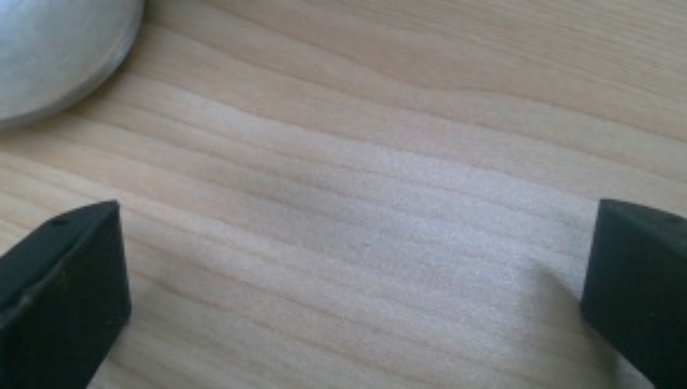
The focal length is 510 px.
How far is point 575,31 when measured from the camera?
0.183 m

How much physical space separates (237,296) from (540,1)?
0.487ft

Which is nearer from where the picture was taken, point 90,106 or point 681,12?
point 90,106

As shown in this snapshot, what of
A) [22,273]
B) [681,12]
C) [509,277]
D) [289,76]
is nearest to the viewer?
[22,273]

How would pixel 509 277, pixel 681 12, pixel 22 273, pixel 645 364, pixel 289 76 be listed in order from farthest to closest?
pixel 681 12 > pixel 289 76 > pixel 509 277 > pixel 645 364 > pixel 22 273

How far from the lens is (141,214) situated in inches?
5.42

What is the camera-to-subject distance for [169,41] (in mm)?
167

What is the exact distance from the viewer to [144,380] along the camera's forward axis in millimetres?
119

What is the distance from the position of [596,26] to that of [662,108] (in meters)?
0.037

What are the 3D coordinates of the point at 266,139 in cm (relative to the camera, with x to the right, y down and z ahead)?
(-2.3, -1.7, 15.2)

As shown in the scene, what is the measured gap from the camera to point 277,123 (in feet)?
0.509

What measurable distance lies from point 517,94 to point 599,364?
83 millimetres

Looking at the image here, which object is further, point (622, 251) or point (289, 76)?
point (289, 76)

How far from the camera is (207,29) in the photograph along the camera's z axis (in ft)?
0.560

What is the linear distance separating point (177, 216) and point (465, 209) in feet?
0.265

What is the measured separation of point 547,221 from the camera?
148 millimetres

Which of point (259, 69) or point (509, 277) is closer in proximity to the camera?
point (509, 277)

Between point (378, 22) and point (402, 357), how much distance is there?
11.2 centimetres

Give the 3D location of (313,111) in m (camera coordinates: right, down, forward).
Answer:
(-0.010, -0.026, 0.158)

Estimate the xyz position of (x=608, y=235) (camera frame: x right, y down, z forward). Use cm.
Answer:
(4.8, 0.7, 9.6)

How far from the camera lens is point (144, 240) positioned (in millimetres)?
134

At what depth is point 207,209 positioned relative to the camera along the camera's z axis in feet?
0.459

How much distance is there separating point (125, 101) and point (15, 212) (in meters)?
0.045
